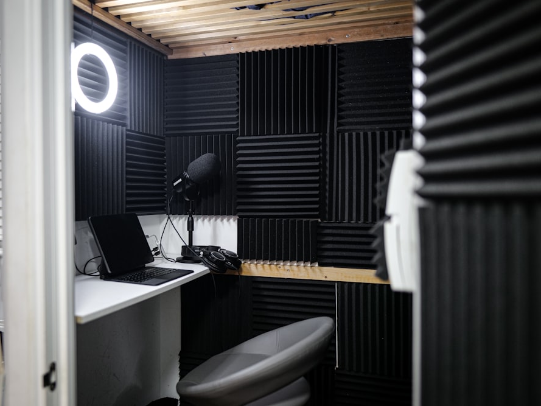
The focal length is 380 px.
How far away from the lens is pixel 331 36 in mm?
2525

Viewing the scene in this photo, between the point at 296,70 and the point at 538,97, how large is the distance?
6.89ft

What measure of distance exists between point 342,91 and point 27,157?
1.97 meters

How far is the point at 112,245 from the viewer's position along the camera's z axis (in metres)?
2.14

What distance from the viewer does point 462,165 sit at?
0.73 metres

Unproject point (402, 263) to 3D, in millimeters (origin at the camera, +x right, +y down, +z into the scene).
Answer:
(288, 133, 831)

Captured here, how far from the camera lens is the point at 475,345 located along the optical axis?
2.38 feet

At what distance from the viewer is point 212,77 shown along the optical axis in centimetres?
276

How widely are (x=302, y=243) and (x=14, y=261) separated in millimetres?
1802

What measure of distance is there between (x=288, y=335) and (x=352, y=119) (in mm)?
1423

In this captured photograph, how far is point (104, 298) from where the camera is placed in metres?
1.62

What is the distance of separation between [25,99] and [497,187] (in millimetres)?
1180

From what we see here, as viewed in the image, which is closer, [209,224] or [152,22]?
[152,22]

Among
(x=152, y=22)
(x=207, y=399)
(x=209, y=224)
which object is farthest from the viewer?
(x=209, y=224)

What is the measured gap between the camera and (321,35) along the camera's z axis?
8.34 feet

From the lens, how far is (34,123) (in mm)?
1052

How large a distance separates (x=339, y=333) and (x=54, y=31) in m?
2.24

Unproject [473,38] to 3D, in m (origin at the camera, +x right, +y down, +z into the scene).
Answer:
(0.39, -0.31, 0.73)

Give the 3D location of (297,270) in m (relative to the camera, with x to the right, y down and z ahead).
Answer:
(0.18, 0.46, 2.56)

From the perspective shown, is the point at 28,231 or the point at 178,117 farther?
the point at 178,117

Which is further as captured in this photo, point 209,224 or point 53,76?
point 209,224

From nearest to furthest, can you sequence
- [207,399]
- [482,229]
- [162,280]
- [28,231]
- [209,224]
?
[482,229] < [28,231] < [207,399] < [162,280] < [209,224]

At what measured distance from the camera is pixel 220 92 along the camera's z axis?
275cm
